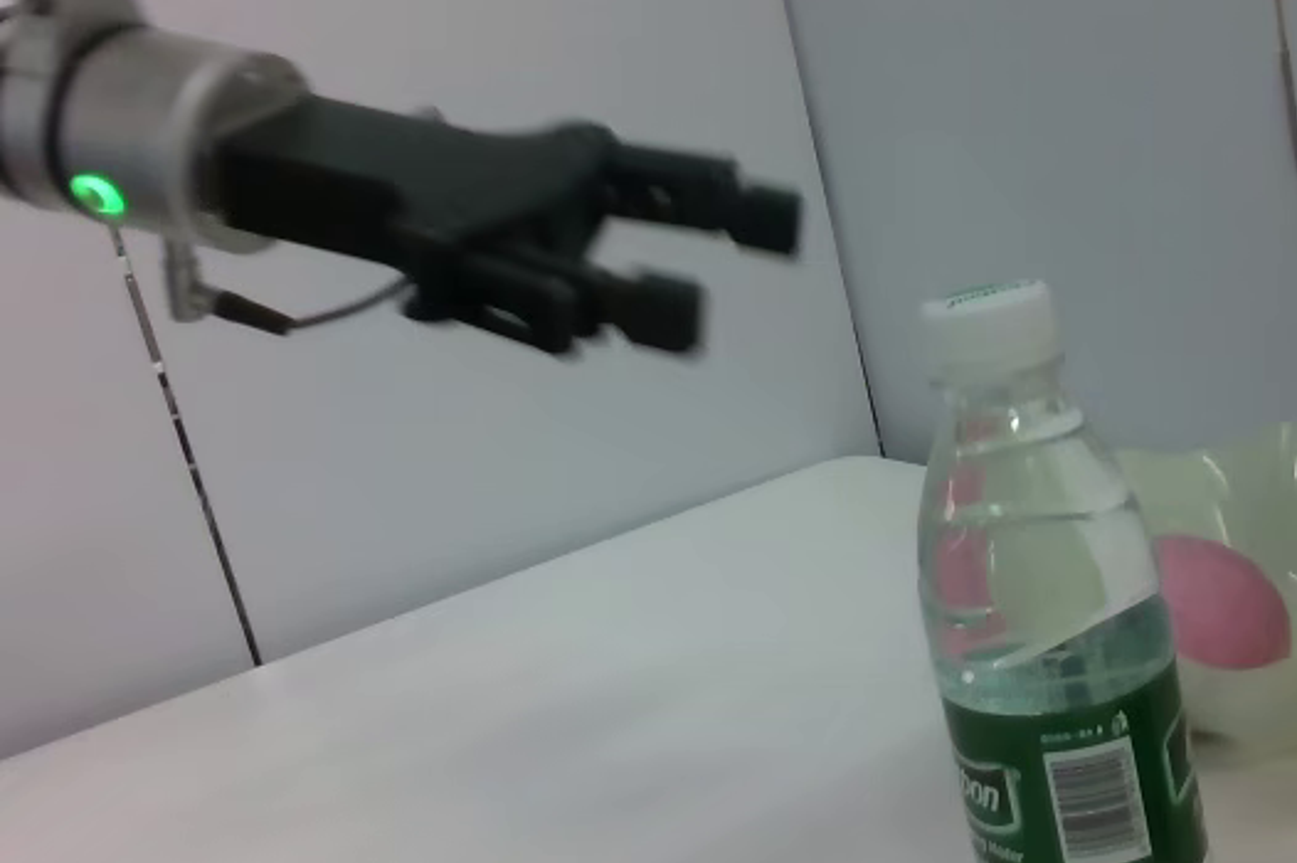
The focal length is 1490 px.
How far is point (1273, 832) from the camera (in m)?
0.429
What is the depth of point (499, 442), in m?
0.874
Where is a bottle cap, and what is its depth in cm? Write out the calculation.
Pixel: (990, 334)
Edges: (931, 343), (1056, 318)
Span in pixels = sqrt((1056 - 931)^2 + (343 - 318)^2) = 127 px
True span ≈ 3.0 cm
Depth = focal length * true span / span in pixels = 1490 * 3.0 / 127 = 35.2 cm
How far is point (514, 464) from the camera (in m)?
0.879
